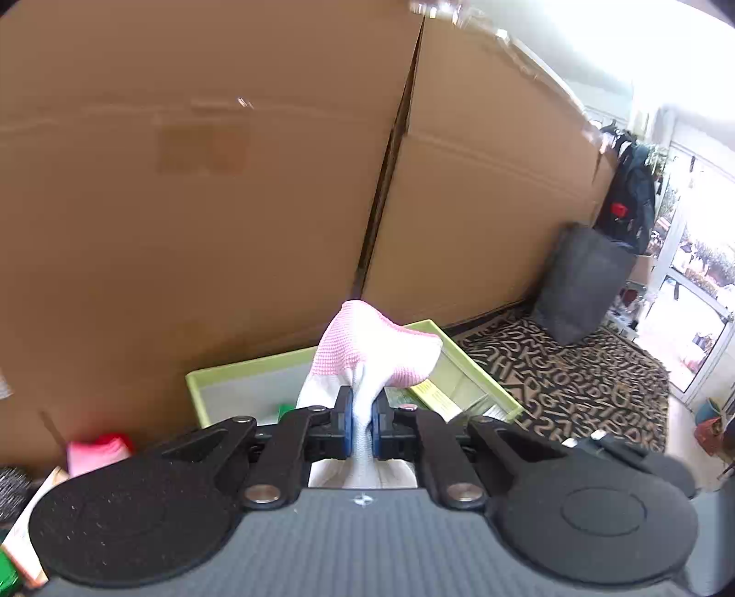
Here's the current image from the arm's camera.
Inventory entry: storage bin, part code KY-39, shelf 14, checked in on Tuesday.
Q: Range to the pink cuff @ (377, 352) (metres)? Just the number.
A: 0.155
Q: please estimate depth for the dark cushion @ (579, 285)
Measure in metres. Just the number.
A: 0.605
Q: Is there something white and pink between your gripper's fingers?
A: Yes, a white and pink fabric item is between them.
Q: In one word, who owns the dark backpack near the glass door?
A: Unknown
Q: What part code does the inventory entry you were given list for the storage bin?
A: KY-39
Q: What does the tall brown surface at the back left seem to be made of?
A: Corrugated cardboard
